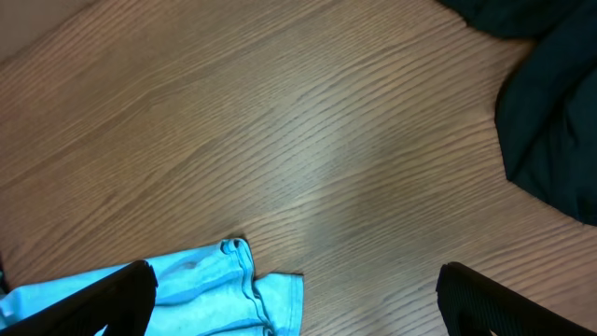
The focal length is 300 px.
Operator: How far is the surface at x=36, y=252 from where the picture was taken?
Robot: Roughly 0.461m
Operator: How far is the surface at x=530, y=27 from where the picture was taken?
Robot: Roughly 0.341m
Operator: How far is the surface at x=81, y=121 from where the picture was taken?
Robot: Roughly 0.441m
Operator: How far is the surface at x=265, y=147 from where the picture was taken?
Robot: Roughly 0.404m
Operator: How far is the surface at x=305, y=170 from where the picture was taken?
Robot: Roughly 0.398m
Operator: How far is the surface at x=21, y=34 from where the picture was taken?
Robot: Roughly 0.424m
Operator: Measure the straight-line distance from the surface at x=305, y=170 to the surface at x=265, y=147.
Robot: Roughly 0.062m
